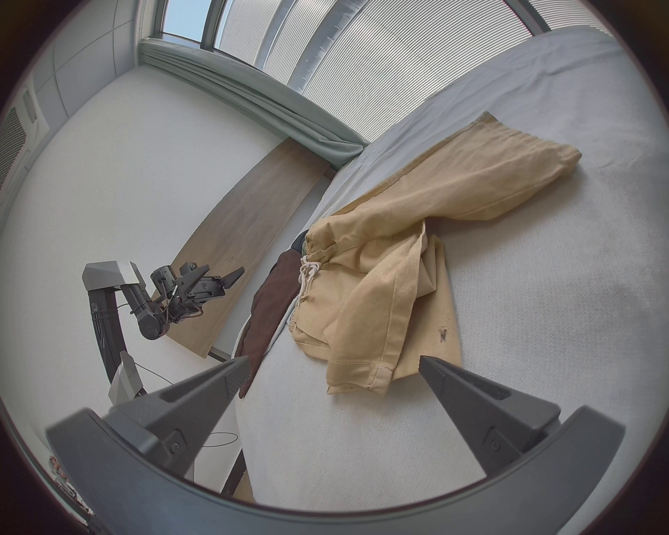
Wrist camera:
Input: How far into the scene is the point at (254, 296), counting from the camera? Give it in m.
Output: Looks like 0.557 metres.
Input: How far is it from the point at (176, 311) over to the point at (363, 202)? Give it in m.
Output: Around 0.500 metres, point to point.
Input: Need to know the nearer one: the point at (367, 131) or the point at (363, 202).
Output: I'd say the point at (363, 202).
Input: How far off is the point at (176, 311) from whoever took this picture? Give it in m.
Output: I'd say 0.316 metres.
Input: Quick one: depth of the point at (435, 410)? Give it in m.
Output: That's 0.092 metres.
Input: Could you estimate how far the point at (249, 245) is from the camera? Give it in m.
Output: Around 0.927 metres.
